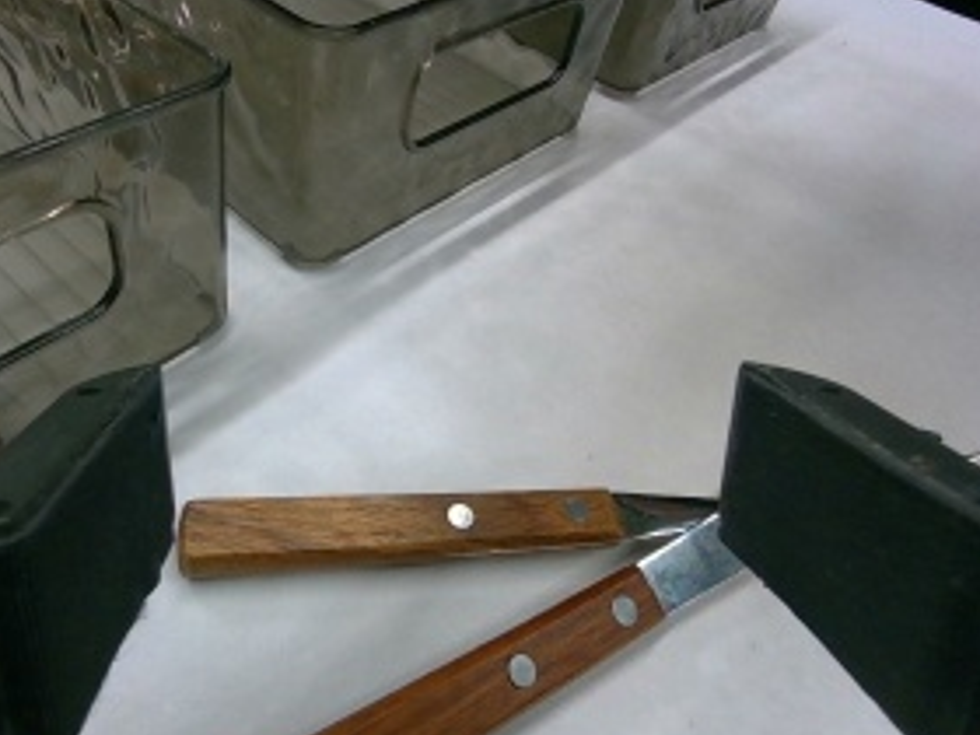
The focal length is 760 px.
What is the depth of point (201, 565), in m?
0.159
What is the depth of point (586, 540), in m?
0.172
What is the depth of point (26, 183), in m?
0.134
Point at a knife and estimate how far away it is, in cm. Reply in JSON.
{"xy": [292, 533], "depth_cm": 16.3}
